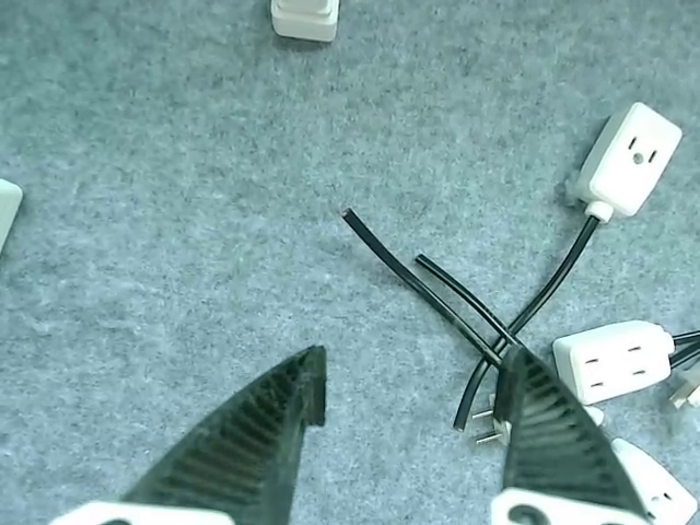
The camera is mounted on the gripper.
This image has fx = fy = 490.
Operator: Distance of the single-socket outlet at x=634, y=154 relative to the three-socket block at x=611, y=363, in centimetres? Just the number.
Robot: 10.0
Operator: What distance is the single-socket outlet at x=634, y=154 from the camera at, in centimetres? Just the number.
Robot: 23.5
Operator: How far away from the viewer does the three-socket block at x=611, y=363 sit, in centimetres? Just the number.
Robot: 23.5
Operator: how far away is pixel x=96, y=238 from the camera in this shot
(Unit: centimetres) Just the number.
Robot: 22.6
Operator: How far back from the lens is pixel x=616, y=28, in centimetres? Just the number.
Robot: 25.1
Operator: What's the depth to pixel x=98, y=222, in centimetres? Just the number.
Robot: 22.6
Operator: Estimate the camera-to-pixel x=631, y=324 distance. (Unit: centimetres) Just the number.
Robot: 25.0
